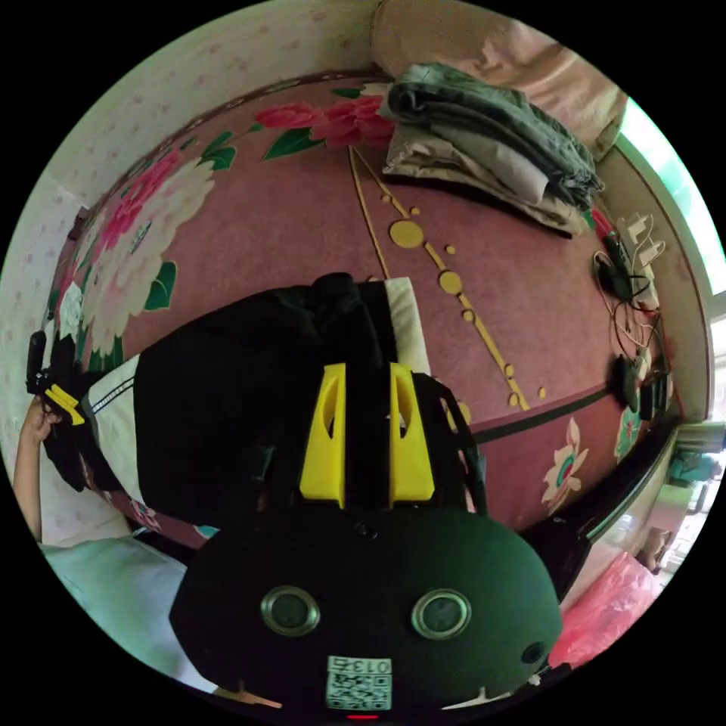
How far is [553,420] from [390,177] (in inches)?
20.11

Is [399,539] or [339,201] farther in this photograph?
[339,201]

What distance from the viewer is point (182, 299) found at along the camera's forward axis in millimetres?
285

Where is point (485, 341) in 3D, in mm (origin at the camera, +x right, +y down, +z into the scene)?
(168, -38, 269)

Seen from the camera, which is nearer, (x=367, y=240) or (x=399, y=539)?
(x=399, y=539)

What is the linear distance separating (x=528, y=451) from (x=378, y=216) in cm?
44.1

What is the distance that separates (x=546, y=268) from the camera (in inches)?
10.83

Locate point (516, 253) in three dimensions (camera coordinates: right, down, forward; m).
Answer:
(0.258, -0.197, 0.279)

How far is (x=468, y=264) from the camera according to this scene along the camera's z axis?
0.279 metres

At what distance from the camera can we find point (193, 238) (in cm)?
30.2

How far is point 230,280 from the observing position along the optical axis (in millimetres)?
286

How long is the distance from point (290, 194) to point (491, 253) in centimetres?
37.3

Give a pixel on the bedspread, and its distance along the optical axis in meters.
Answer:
(303, 227), 0.294 meters

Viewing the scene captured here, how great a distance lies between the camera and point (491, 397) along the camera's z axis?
10.33 inches

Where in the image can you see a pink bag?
(612, 604)

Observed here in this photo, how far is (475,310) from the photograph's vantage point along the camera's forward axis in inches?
10.75

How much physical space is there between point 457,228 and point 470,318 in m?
0.159

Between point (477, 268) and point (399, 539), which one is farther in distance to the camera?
point (477, 268)

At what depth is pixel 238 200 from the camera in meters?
0.309
